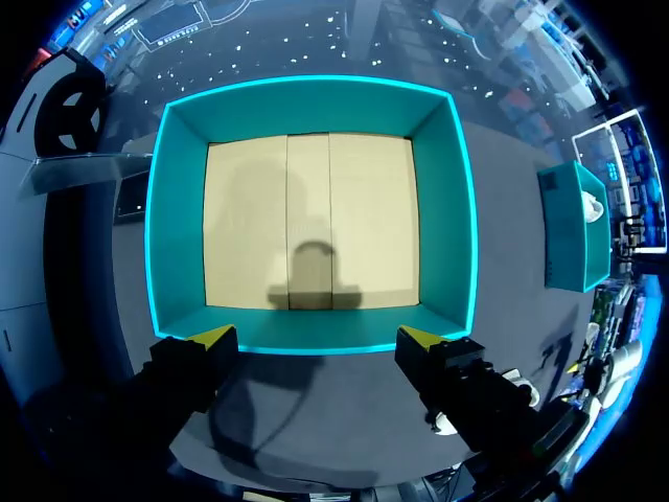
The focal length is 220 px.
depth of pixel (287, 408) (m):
0.34
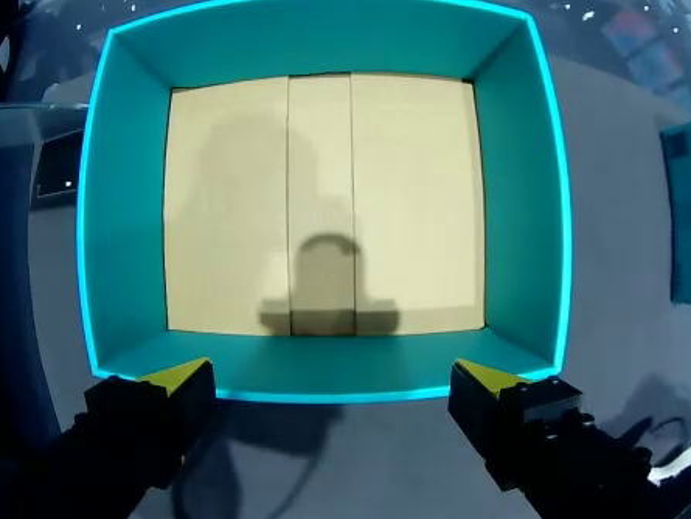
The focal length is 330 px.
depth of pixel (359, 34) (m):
0.25
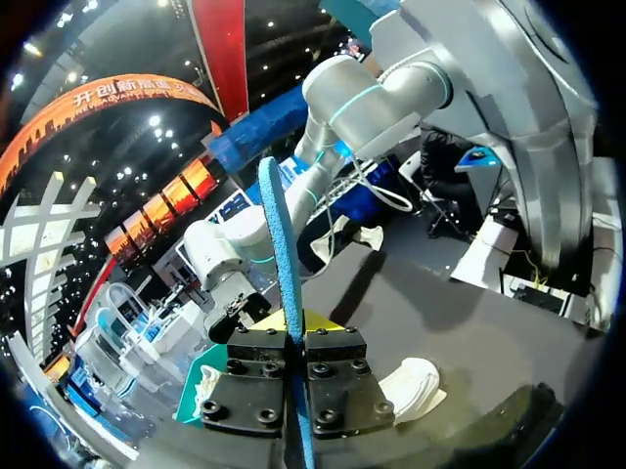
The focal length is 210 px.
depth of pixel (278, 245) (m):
0.09
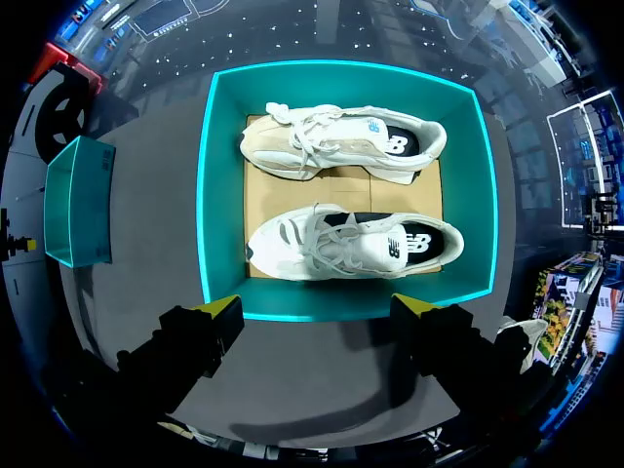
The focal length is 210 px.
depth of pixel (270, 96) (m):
0.26
